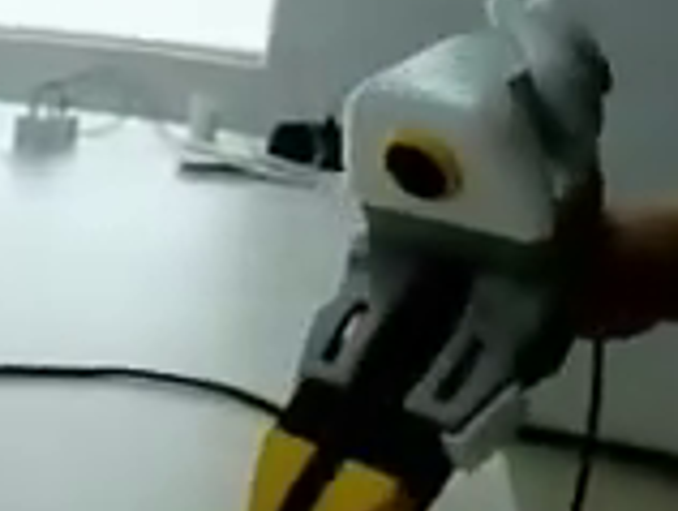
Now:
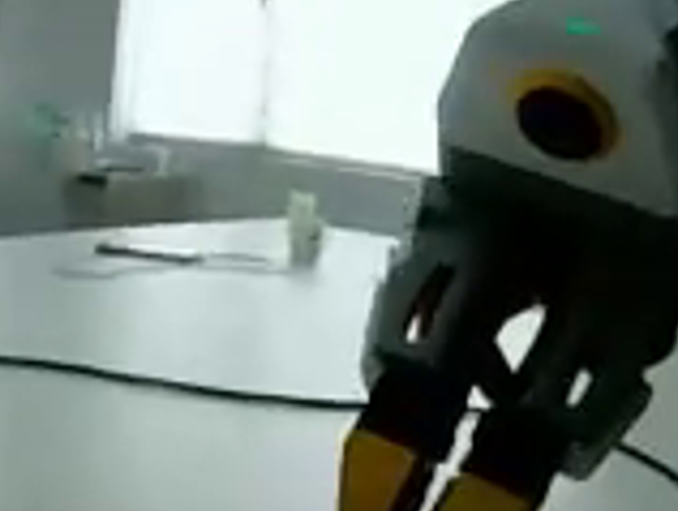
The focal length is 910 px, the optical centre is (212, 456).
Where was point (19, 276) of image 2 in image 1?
out of view
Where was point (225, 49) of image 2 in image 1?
out of view
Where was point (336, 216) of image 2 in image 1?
out of view
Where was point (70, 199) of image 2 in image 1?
out of view
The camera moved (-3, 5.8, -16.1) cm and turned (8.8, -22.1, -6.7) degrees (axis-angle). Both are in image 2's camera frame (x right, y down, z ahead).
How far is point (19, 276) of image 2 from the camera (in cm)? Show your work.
Match in image 1: out of view, so can't triangulate
Depth ≈ 117.6 cm
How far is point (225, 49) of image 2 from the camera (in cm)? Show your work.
Match in image 1: out of view, so can't triangulate
Depth ≈ 281.8 cm
